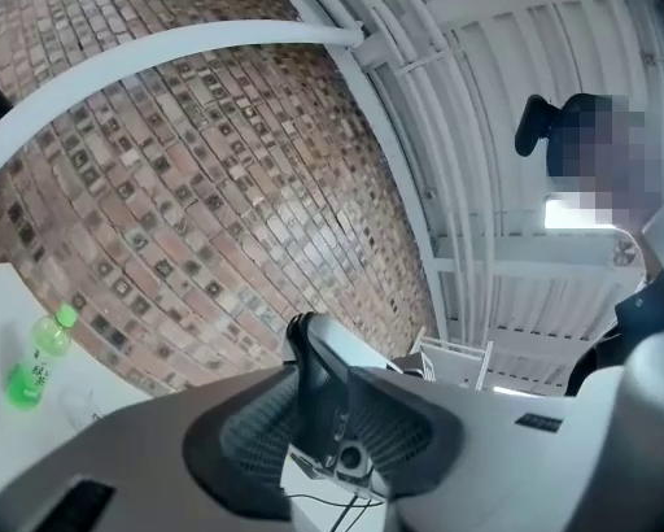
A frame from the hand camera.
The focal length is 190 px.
<question>Camera distance of the surface at 278,360, in inches? No need to be exact. Format: JSON</question>
<answer>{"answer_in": 30}</answer>
<question>Camera distance of the surface at 353,301, in inches? No need to be exact. Format: JSON</question>
<answer>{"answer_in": 42}</answer>
<question>Camera distance of the surface at 479,205, in inches? No need to be exact. Format: JSON</question>
<answer>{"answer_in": 64}</answer>
<question>Camera distance of the surface at 375,205, in inches? No need to be exact. Format: JSON</question>
<answer>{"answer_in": 46}</answer>
